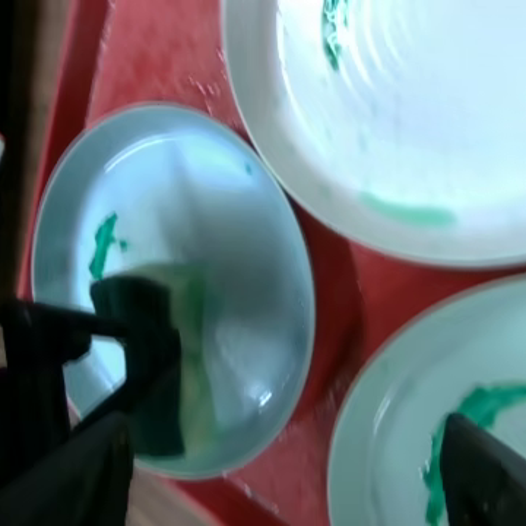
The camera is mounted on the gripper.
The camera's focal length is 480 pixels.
Considering only straight-line distance, is the tray @ (333, 316) more than 20cm from the gripper's fingertips? Reply YES or NO. -> NO.
Does the white plate @ (525, 101) fall inside a 22cm radius around the gripper's fingertips? Reply YES or NO. -> YES.
